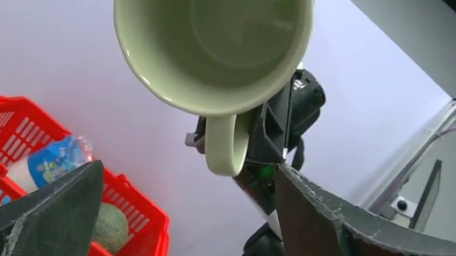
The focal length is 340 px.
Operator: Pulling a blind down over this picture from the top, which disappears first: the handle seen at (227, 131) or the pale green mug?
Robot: The pale green mug.
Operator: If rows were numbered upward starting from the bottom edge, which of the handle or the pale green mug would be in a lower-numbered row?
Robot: The handle.
